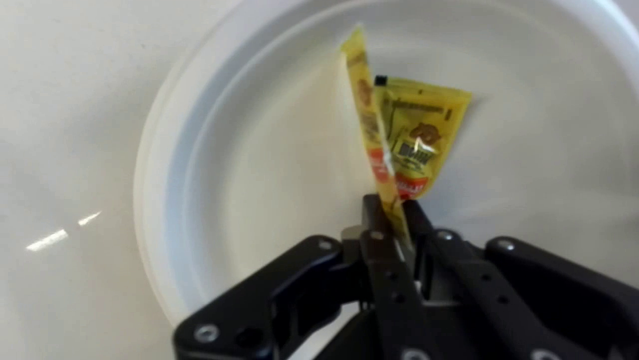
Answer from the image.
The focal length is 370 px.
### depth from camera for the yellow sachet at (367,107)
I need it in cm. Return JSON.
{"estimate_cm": 14.2}

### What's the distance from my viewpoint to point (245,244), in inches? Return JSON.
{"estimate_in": 6.9}

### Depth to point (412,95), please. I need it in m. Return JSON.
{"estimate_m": 0.148}

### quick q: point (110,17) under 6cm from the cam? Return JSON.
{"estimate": false}

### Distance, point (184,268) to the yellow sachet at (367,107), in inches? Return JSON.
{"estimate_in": 4.3}

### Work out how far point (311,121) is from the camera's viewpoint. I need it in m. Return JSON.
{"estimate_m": 0.157}

